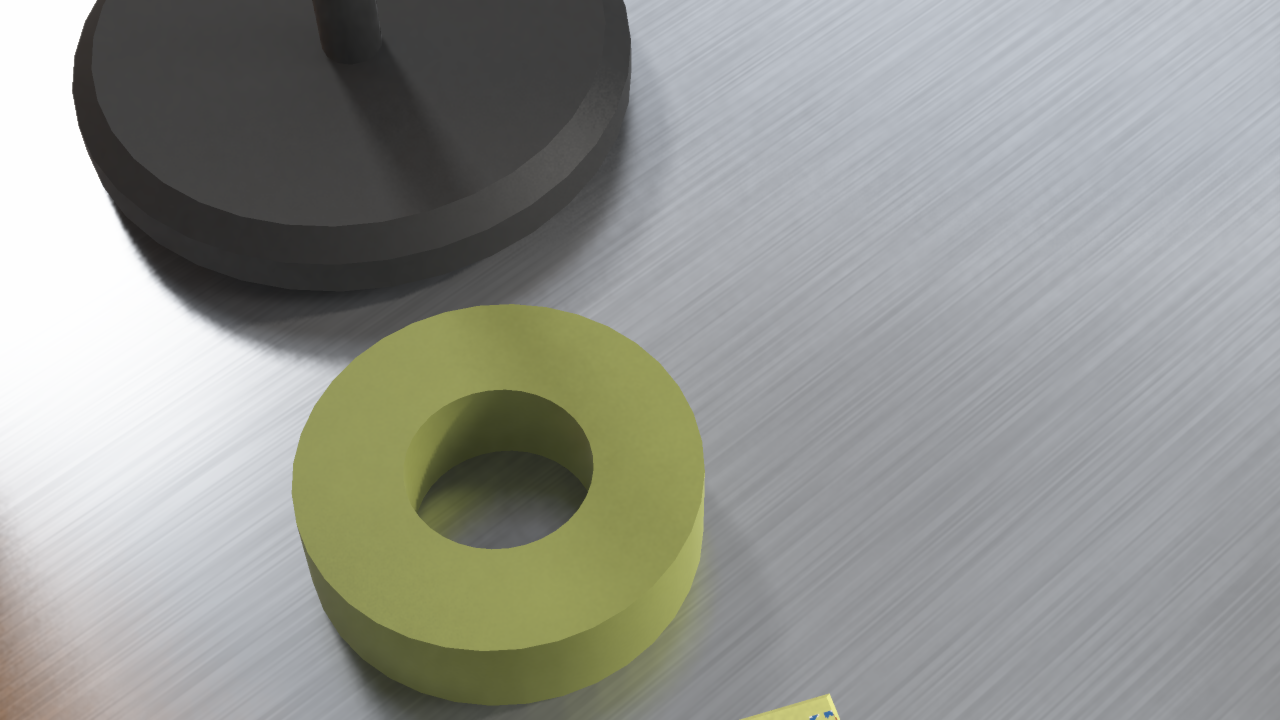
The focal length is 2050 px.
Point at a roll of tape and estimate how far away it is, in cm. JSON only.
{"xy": [535, 591], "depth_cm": 33.0}
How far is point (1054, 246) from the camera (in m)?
0.395
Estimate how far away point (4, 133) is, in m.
0.416
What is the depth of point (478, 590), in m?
0.330
